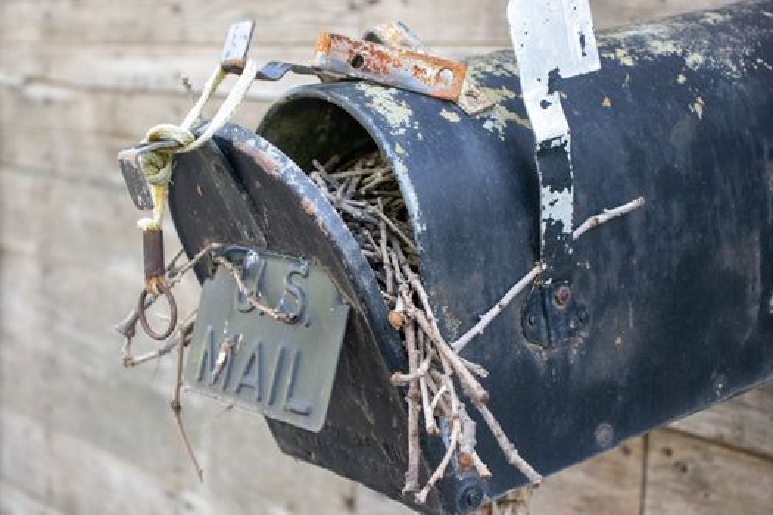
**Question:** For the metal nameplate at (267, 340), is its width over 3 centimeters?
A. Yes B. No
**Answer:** A

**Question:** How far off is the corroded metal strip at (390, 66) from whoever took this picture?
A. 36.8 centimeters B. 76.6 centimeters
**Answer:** B

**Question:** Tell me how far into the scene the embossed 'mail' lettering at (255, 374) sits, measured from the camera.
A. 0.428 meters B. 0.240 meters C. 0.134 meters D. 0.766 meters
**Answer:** D

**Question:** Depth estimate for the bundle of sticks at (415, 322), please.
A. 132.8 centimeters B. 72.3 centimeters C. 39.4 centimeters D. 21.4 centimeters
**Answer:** B

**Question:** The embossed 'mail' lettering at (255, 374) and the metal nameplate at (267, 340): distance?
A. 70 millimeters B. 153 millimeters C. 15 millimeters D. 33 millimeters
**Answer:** C

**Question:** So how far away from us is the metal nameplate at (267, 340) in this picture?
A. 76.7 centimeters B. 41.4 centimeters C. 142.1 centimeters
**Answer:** A

